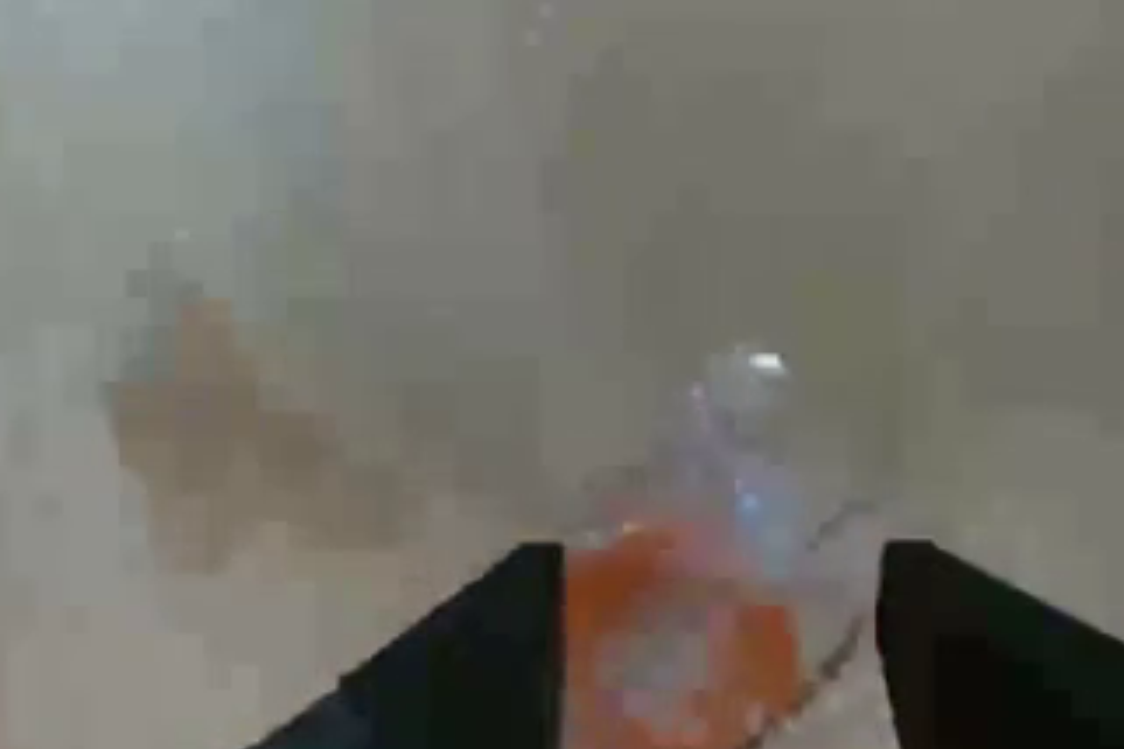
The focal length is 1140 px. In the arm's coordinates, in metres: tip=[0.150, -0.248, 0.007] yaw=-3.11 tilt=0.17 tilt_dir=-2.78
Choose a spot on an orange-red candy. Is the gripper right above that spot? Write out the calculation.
Orange-red candy: at (653, 652)
Going straight down, the gripper lands at: (709, 549)
Gap right in the picture ≈ -0.005 m
Gap up in the picture ≈ -0.012 m
Picture right, in the arm's axes = (cos(yaw), sin(yaw)) = (cos(-3.11), sin(-3.11)) = (-1.000, -0.032)
Picture up, in the arm's axes = (-sin(yaw), cos(yaw)) = (0.032, -1.000)
Move = gap right · picture right + gap up · picture up = -0.005 · (-1.000, -0.032) + (-0.012) · (0.032, -1.000) = (0.005, 0.012) m
New position = tip + move = (0.150, -0.248) + (0.005, 0.012) = (0.155, -0.236) m
Distance to move = √(0.005² + 0.012²) = 0.013 m
Lined up (within 0.02 m)? 0.013 < 0.02, so yes
